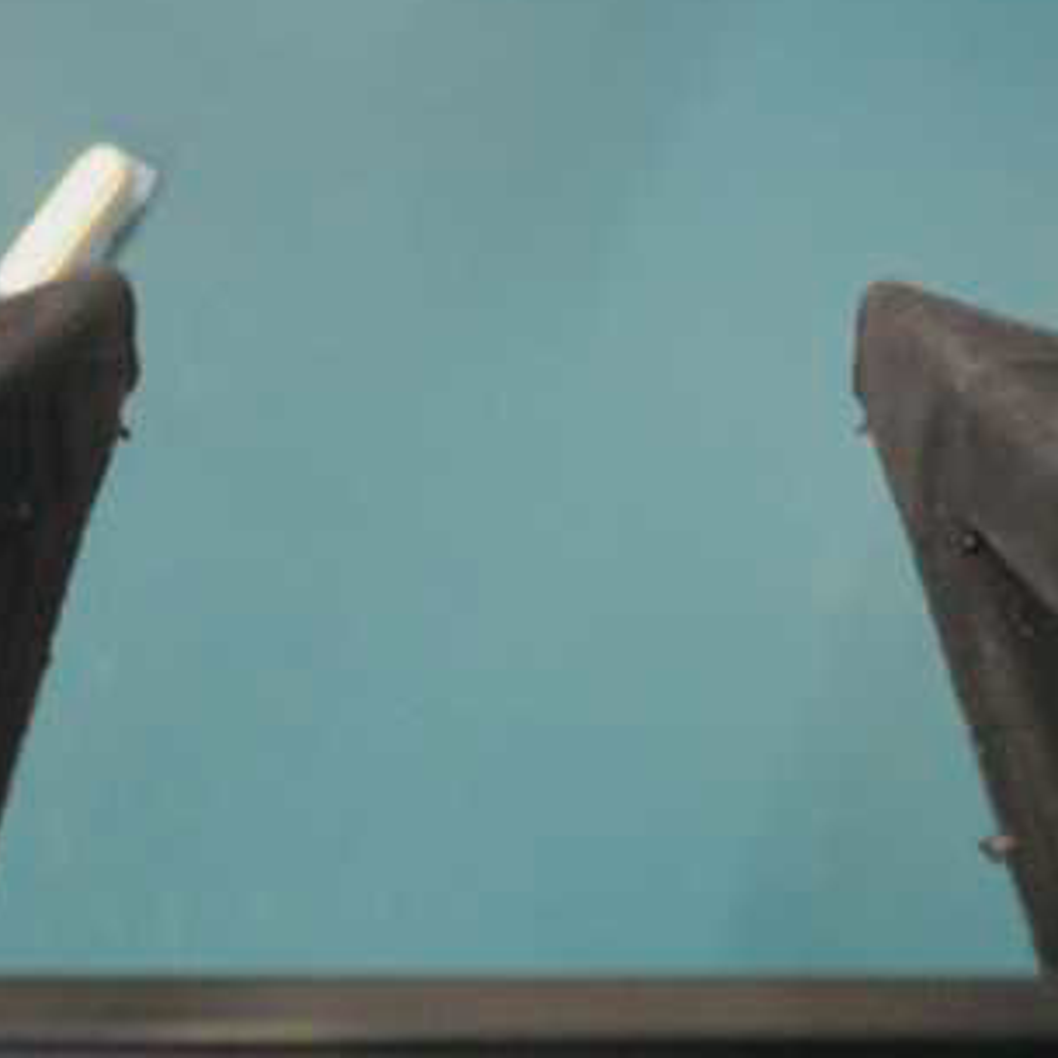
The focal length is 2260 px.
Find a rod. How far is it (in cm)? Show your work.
Pixel: (74, 216)
Edge pixels: (35, 205), (117, 263)
Size in pixels = √((117 - 35)² + (263 - 205)²) = 100 px
Real size ≈ 1.4 cm
Depth = focal length × real size / size in pixels = 2260 × 1.4 / 100 = 31.6 cm
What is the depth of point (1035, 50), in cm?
36.3
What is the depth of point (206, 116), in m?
0.33
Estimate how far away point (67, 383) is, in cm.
14.0
